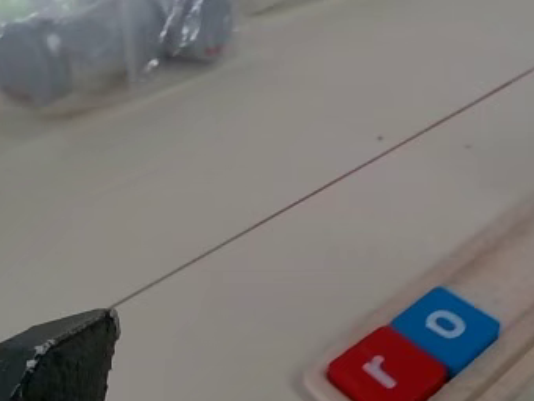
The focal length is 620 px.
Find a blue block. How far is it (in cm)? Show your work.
Position in the image: (442, 323)
Edges: (418, 302), (480, 353)
Size in the image = sqrt((480 - 418)^2 + (353 - 302)^2) = 80 px
Real size ≈ 2.9 cm
Depth = focal length * real size / size in the image = 620 * 2.9 / 80 = 22.5 cm
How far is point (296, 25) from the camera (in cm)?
42.9
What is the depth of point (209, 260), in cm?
26.3
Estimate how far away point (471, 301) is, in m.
0.24
